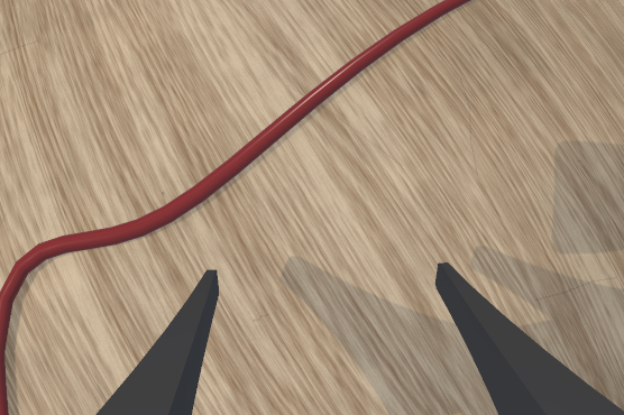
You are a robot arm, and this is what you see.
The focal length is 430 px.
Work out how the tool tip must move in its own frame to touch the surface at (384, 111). right 2.8 centimeters, up 3.6 centimeters and forward 6.7 centimeters
